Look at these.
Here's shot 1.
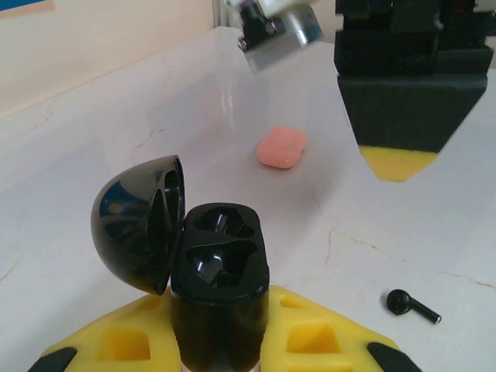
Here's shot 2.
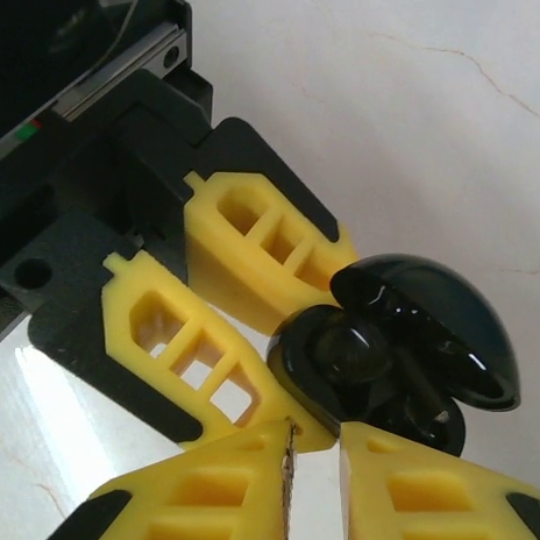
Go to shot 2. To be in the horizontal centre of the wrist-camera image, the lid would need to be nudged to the left.
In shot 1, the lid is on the left.
